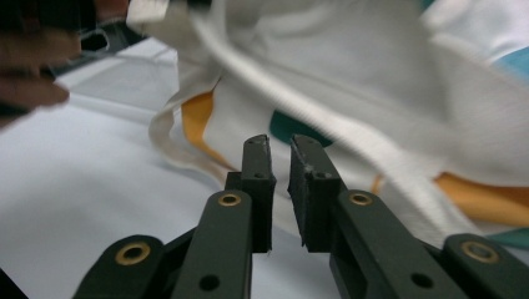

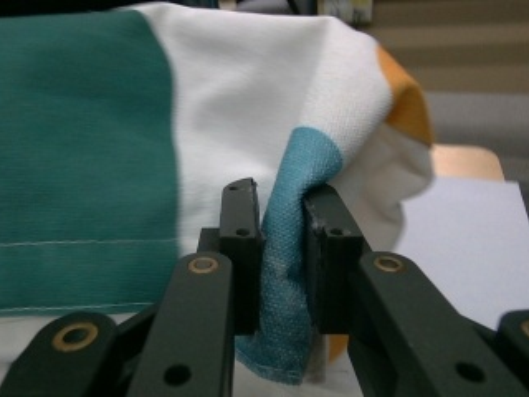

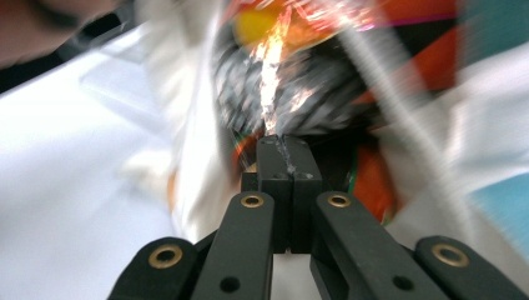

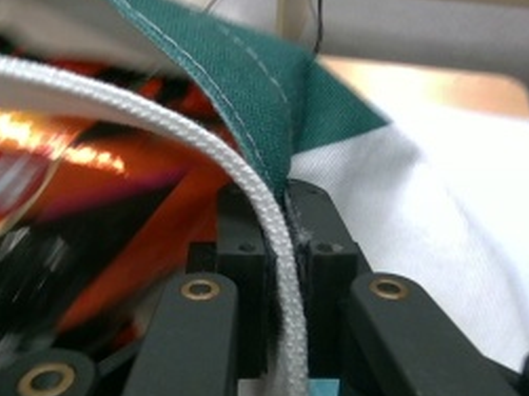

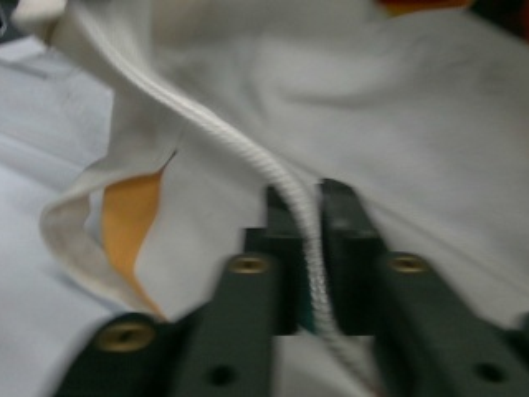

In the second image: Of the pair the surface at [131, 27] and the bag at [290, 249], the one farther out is the surface at [131, 27].
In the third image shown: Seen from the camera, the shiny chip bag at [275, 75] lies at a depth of 13.3 cm.
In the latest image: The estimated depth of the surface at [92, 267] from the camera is 19.9 cm.
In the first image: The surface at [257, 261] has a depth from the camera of 17.7 cm.
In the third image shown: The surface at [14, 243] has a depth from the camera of 23.7 cm.
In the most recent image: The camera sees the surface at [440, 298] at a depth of 6.0 cm.
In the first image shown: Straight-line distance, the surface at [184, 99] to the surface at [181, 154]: 5.3 cm.
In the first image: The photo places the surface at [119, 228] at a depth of 21.7 cm.
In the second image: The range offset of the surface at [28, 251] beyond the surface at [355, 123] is 4.9 cm.
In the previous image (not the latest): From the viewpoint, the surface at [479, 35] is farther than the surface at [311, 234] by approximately 189.2 cm.
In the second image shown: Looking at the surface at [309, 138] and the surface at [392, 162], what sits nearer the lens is the surface at [309, 138].
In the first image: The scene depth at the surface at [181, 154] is 25.8 cm.
